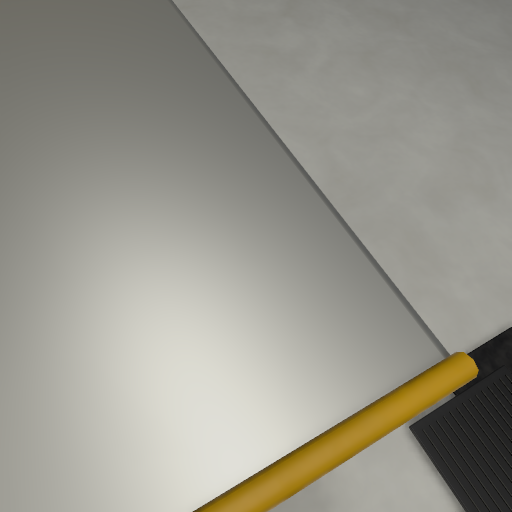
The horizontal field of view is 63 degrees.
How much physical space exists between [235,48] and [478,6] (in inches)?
76.88

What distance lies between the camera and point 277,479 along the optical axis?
42.3 cm

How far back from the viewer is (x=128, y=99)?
2.404ft

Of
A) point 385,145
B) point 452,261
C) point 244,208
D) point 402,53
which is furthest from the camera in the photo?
point 402,53

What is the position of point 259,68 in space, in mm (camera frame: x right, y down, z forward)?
(21, -1129, 2537)

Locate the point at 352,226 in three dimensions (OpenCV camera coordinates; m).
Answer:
(0.447, -0.137, 1.952)

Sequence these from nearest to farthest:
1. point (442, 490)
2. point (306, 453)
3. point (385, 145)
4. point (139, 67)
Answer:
1. point (306, 453)
2. point (139, 67)
3. point (442, 490)
4. point (385, 145)

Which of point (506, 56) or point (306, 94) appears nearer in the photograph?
point (306, 94)

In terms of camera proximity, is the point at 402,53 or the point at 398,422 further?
the point at 402,53

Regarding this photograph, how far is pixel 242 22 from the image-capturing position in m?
2.788

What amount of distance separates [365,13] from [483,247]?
6.495ft

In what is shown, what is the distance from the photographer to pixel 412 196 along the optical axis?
6.828 feet

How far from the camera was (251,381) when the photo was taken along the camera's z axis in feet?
1.607

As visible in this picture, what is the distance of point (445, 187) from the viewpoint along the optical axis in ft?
6.992

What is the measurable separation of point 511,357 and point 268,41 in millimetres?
2253

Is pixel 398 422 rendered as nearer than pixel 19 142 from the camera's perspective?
Yes

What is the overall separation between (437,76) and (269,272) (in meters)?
2.613

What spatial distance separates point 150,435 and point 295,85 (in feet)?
7.798

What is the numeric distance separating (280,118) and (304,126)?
140 mm

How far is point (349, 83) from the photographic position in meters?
2.527

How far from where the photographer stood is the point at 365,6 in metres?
3.022

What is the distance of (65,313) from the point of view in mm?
516

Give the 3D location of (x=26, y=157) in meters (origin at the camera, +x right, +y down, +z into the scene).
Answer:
(-0.351, -0.151, 0.644)
